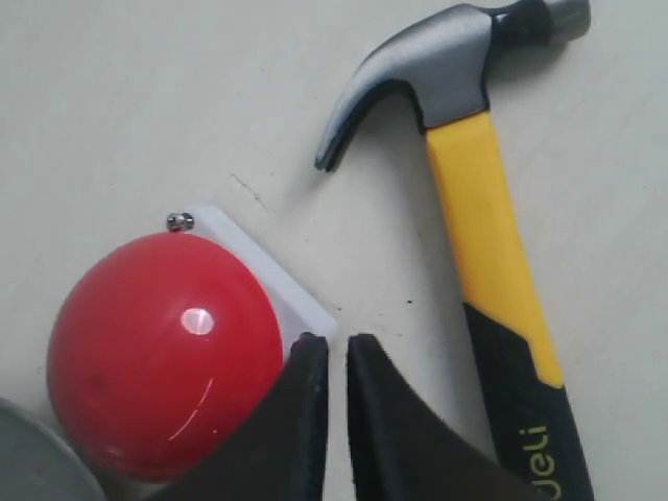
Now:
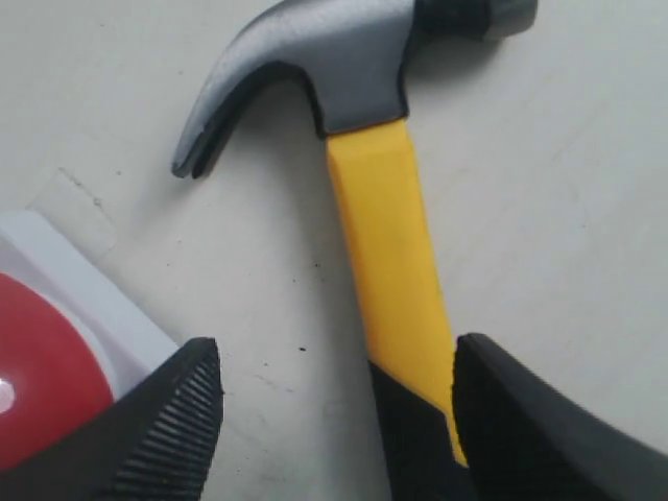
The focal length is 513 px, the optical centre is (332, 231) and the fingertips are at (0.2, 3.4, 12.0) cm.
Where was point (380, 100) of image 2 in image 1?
[467, 99]
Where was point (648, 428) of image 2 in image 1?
out of view
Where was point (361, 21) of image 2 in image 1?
[451, 43]
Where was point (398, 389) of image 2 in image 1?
[488, 322]
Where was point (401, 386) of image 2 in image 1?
[490, 320]
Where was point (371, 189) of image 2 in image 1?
[461, 166]
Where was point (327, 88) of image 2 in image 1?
[426, 94]
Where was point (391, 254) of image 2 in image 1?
[479, 215]
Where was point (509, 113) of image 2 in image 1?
[576, 101]
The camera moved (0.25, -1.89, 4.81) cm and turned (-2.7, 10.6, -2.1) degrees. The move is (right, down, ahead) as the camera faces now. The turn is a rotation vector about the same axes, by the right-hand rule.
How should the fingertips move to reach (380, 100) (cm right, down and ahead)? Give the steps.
Same point in image 1: (467, 99)
Lens distortion: small
Without the rotation = (467, 99) rotated by (2.7, -10.6, 2.1) degrees = (375, 81)
Shift in y = 81 - 100 = -19 px
Pixels from centre = 81 - 231 = -150 px
Depth = (focal length × move down - pixels from centre × move ahead) / shift = (513 × (-1.89) - (-150) × 4.81) / (-19) = (-969.57 - (-721.5)) / (-19) = -248.07 / (-19) = 13.1 cm
Right of the camera = (x - centre x) × depth / focal length = (380 - 332) × 13.1 / 513 = 1.2 cm
Down from the camera = (y - centre y) × depth / focal length = (100 - 231) × 13.1 / 513 = -3.3 cm
Offset = (right, down, depth) - fingertips = (1.2, -3.3, 13.1) - (0.2, 3.4, 12.0) = (1.0, -6.7, 1.1) cm
If I closed now, would that point be between the fingertips? no
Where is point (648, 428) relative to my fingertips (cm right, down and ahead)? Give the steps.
Same point in image 1: out of view, so can't triangulate
Depth by eye ≈ 16.4 cm
Right of the camera = (x - centre x) × depth / focal length = (648 - 332) × 16.4 / 513 = 10.1 cm
Down from the camera = (y - centre y) × depth / focal length = (428 - 231) × 16.4 / 513 = 6.3 cm
Offset = (right, down, depth) - fingertips = (10.1, 6.3, 16.4) - (0.2, 3.4, 12.0) = (9.9, 2.9, 4.4) cm
If I closed now, would that point be between the fingertips? no
